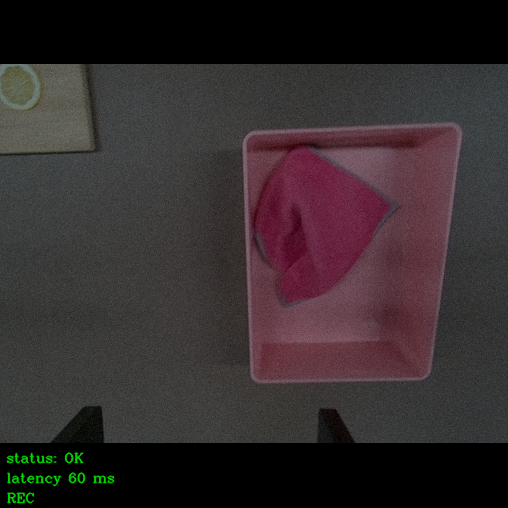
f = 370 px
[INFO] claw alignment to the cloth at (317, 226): 4.8 inches right / 3.9 inches up
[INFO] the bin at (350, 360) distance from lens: 20.8 inches
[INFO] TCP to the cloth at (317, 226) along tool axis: 13.8 inches
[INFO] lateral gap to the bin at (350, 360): 6.9 inches right
